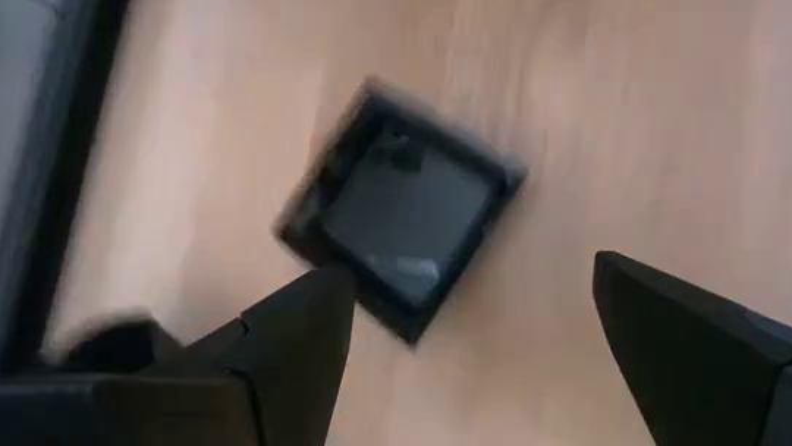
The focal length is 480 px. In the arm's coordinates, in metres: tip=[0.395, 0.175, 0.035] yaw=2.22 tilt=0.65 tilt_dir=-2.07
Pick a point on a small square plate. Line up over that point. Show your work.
Small square plate: pixel (398, 209)
Going straight down, the gripper lands at: (497, 277)
Offset right in the image ≈ -0.030 m
Offset up in the image ≈ 0.022 m
Image right, in the arm's axes = (cos(yaw), sin(yaw)) = (cos(2.22), sin(2.22)) = (-0.605, 0.797)
Image up, in the arm's axes = (-sin(yaw), cos(yaw)) = (-0.797, -0.605)
Move = offset right × image right + offset up × image up = -0.030 × (-0.605, 0.797) + 0.022 × (-0.797, -0.605) = (0.001, -0.037) m
Goal = tip + move = (0.395, 0.175) + (0.001, -0.037) = (0.396, 0.138) m
Distance to move = √(0.001² + (-0.037)²) = 0.037 m
Already lined up (within 0.02 m)? 0.037 ≥ 0.02, so no
